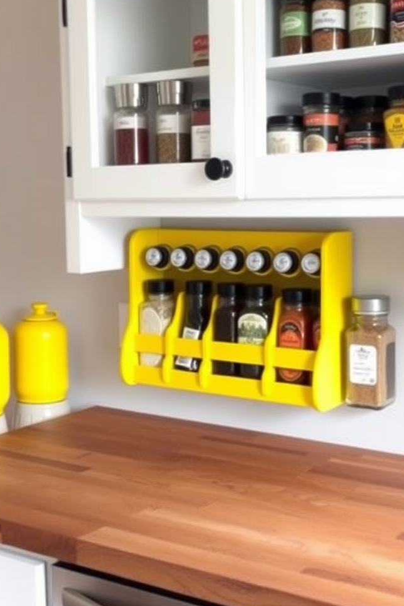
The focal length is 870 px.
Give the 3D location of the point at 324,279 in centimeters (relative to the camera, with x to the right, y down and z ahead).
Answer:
(23, -5, 166)

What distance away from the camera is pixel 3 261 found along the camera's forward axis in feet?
7.51

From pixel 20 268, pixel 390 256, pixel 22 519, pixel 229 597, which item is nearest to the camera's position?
pixel 229 597

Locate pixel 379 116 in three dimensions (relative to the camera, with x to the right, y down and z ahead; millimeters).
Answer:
(305, -319, 1470)

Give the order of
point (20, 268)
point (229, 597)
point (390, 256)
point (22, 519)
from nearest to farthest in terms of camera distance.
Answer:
point (229, 597) < point (22, 519) < point (390, 256) < point (20, 268)

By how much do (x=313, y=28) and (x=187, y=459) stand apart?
85cm

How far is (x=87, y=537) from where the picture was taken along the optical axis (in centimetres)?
133

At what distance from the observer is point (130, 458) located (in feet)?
5.72

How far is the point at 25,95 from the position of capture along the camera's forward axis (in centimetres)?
218

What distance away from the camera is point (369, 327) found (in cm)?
166

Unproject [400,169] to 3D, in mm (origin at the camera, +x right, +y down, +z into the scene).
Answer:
(315, -212, 1359)

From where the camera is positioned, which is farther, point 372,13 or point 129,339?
point 129,339

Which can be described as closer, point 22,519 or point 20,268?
point 22,519

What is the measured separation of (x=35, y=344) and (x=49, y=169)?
1.46 feet

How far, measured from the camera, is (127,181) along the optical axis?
166 cm

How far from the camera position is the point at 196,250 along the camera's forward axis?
1883 mm

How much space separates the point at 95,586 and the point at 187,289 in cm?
70

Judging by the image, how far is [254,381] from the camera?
5.64 ft

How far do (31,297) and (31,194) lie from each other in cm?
26

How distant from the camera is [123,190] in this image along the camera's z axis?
1663 millimetres

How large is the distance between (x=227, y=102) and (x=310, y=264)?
0.36 m

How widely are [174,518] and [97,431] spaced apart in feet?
1.88
